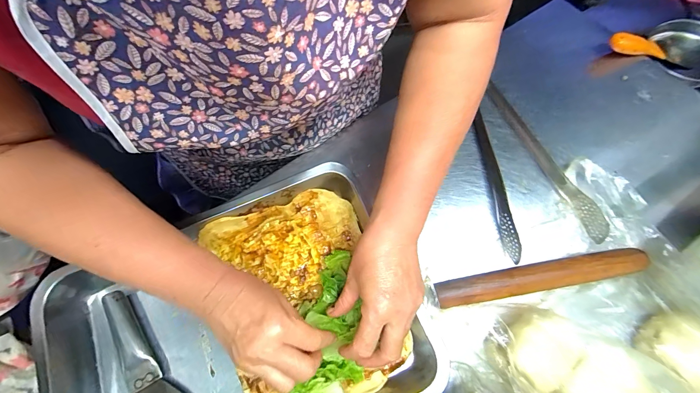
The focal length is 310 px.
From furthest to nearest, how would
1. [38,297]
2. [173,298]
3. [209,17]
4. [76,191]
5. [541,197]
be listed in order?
1. [541,197]
2. [38,297]
3. [173,298]
4. [76,191]
5. [209,17]

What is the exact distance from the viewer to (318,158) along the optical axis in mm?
478

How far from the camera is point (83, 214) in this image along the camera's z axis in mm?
260

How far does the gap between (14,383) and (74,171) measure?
26.1cm

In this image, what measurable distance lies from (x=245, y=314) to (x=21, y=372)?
27.4cm

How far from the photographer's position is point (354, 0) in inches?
8.29

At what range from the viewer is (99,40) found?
7.14 inches

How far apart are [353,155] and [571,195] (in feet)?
1.02

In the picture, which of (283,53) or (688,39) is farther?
(688,39)

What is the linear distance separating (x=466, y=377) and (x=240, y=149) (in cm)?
38.6

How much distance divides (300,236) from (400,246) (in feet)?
0.53

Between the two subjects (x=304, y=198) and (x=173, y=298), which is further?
(x=304, y=198)

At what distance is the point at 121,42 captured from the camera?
0.612 ft

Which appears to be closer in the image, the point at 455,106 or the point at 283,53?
the point at 283,53

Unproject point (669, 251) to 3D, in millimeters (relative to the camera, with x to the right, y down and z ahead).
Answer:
(382, 65, 371)

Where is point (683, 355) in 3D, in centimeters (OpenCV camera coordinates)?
(35.9, 17.1, 33.4)

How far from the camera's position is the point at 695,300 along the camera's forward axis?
0.35 metres

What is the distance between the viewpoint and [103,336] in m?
0.38

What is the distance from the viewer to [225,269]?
31.0 centimetres

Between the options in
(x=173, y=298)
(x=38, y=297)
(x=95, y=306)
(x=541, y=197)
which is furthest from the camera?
(x=541, y=197)

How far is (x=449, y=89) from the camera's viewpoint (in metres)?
0.28

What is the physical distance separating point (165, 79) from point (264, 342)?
22.8cm

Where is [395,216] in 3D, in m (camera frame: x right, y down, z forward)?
(0.044, 0.020, 0.298)
